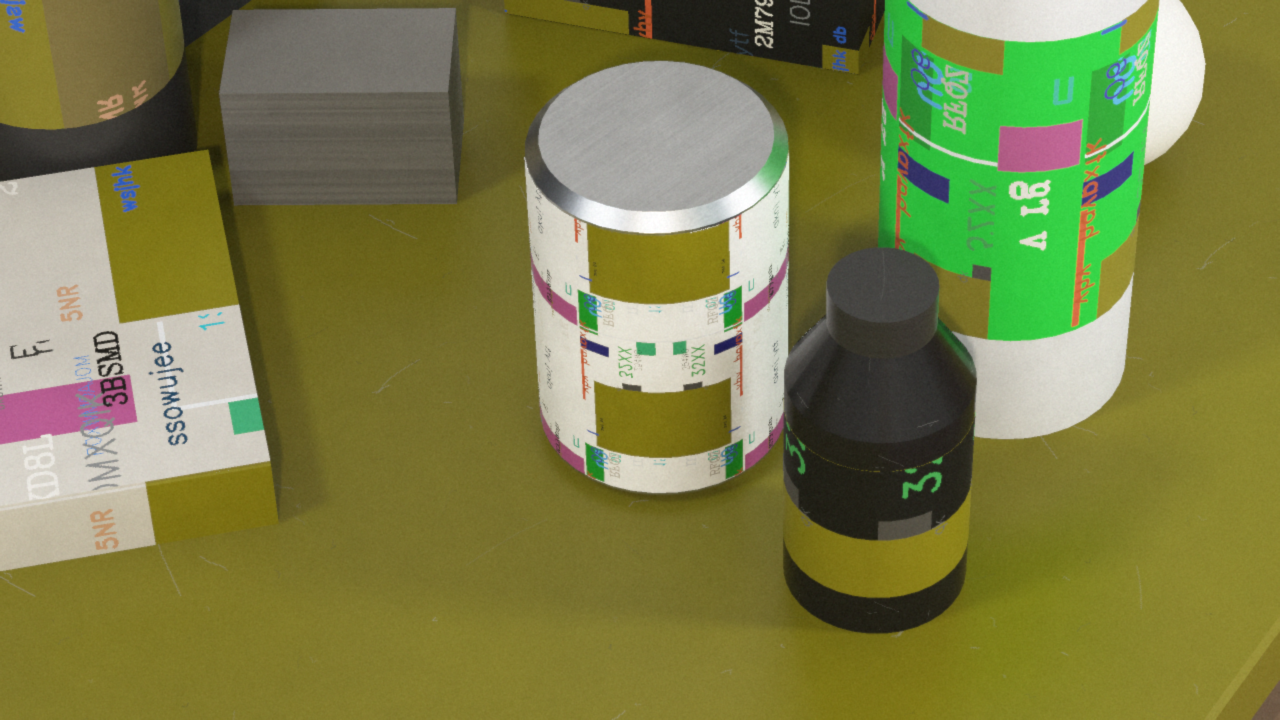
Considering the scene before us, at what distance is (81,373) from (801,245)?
0.759ft

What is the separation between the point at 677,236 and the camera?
97.4cm

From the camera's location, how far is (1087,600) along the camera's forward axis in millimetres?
1013

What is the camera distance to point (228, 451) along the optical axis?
1.030 m

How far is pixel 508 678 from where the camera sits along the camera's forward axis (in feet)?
3.272

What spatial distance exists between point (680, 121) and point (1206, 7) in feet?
0.925

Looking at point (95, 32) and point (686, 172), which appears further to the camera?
point (95, 32)

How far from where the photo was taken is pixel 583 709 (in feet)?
3.242

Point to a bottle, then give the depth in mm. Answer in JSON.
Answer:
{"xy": [878, 450], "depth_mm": 956}

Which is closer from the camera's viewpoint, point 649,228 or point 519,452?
point 649,228

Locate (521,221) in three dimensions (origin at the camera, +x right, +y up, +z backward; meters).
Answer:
(-0.038, 0.044, -1.138)

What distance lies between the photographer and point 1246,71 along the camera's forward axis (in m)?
1.185

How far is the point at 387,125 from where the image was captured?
1123 millimetres

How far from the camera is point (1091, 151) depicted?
0.991 metres

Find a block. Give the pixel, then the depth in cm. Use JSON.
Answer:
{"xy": [343, 106], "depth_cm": 111.9}

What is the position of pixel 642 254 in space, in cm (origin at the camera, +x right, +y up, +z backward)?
(0.1, 2.9, -97.8)

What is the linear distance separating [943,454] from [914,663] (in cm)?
6.8

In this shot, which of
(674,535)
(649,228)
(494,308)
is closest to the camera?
(649,228)

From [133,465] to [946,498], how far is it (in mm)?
235
